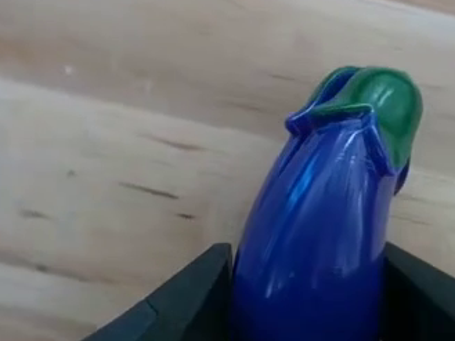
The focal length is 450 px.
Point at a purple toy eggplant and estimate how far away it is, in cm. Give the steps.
Location: (306, 294)
Edge pixels: (249, 216), (384, 241)
Apparent span = sqrt((384 - 249)^2 + (241 - 216)^2) = 137 px
Actual span ≈ 2.7 cm
Distance from the camera = focal length * actual span / apparent span = 450 * 2.7 / 137 = 8.9 cm
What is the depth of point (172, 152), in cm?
11.7
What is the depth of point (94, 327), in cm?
11.3
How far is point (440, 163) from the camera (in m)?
0.120
